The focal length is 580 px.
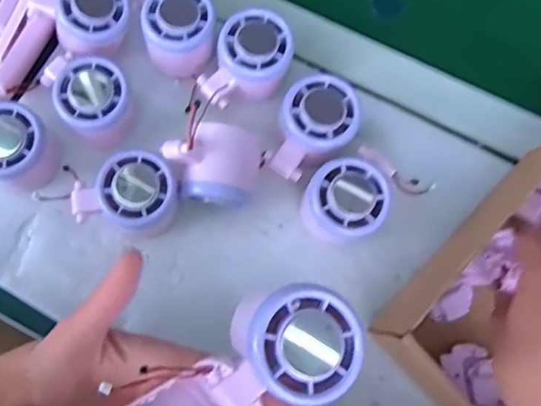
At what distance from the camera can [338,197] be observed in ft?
1.354

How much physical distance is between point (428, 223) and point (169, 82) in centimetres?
23.4

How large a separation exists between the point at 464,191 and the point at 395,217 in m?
0.057

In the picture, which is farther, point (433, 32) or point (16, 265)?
point (433, 32)

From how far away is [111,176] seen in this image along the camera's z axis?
0.395 metres

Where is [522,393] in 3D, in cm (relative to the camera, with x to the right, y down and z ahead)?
(12.8, 9.8, 32.5)

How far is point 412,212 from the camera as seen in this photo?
0.472m

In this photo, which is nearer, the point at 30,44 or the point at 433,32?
the point at 30,44

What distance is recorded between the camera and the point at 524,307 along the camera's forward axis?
0.352 m

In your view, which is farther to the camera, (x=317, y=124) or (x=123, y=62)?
(x=123, y=62)

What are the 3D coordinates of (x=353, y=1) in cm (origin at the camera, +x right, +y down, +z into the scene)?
(12.6, -31.1, 91.0)

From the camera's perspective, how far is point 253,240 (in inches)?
17.91

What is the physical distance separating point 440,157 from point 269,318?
257mm

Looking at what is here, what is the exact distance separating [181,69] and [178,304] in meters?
0.184

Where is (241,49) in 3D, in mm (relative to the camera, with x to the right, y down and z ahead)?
(-22, -114, 428)

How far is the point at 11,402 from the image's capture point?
350mm

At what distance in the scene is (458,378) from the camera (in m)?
0.437

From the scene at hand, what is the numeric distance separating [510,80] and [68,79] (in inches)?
25.87

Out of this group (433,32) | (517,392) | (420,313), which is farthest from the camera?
(433,32)

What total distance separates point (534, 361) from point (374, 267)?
5.87 inches

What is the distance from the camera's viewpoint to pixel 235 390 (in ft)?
0.959

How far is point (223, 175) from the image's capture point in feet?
1.354

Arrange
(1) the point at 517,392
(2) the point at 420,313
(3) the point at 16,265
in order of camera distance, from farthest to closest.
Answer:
(3) the point at 16,265, (2) the point at 420,313, (1) the point at 517,392
